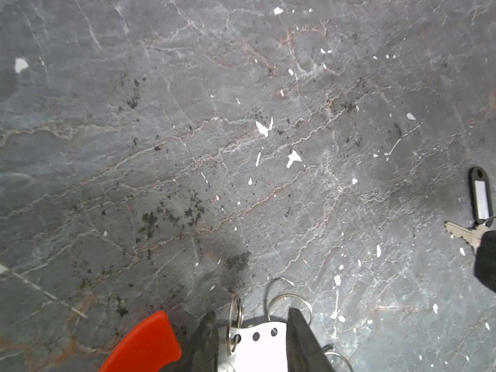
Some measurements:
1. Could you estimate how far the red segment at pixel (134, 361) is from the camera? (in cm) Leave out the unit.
9.5
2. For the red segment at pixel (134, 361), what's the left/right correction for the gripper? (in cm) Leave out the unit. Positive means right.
-4.7
